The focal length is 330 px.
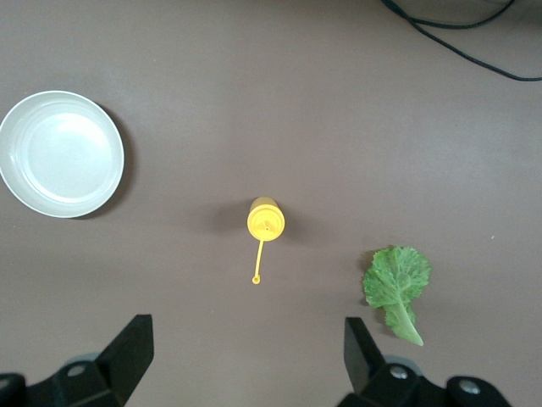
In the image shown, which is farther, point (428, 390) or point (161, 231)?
point (161, 231)

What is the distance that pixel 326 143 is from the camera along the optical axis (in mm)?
550

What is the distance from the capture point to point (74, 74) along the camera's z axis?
0.526 meters

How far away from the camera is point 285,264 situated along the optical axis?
1.875ft

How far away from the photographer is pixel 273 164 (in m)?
0.551

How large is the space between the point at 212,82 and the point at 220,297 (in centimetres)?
36.4

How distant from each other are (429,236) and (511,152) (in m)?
0.202

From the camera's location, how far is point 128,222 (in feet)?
1.822

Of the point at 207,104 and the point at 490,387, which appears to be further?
the point at 207,104

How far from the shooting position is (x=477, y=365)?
1.981 feet

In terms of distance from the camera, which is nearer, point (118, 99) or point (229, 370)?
point (118, 99)

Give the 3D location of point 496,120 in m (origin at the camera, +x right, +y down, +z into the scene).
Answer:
(0.381, -0.143, 0.553)

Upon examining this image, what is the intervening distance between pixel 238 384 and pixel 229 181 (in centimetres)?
37.0

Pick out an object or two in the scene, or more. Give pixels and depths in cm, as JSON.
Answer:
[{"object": "green lettuce leaf", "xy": [397, 284], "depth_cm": 55.8}]

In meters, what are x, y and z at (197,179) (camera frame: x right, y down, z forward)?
(-0.127, -0.043, 0.551)

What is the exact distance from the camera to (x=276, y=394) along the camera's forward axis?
1.966 ft

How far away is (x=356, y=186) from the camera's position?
1.836ft

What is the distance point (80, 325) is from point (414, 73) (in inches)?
28.31
